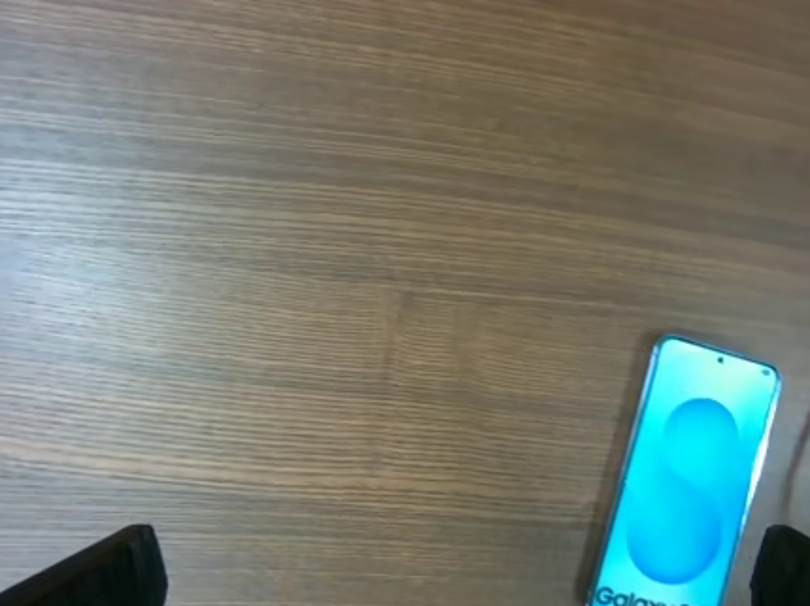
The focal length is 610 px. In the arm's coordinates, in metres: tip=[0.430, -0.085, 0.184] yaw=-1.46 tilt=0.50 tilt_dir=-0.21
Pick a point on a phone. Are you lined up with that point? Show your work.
Phone: pixel (710, 395)
Spot straight below the gripper: (393, 417)
Error right in the image ≈ 0.159 m
Error up in the image ≈ 0.010 m
Image right, in the arm's axes = (cos(yaw), sin(yaw)) = (cos(-1.46), sin(-1.46)) = (0.111, -0.994)
Image up, in the arm's axes = (-sin(yaw), cos(yaw)) = (0.994, 0.111)
Move = error right × image right + error up × image up = 0.159 × (0.111, -0.994) + 0.010 × (0.994, 0.111) = (0.028, -0.157) m
Target = tip + move = (0.430, -0.085) + (0.028, -0.157) = (0.458, -0.242) m
Distance to move = √(0.028² + (-0.157)²) = 0.159 m
Lined up (within 0.02 m)? 0.159 ≥ 0.02, so no
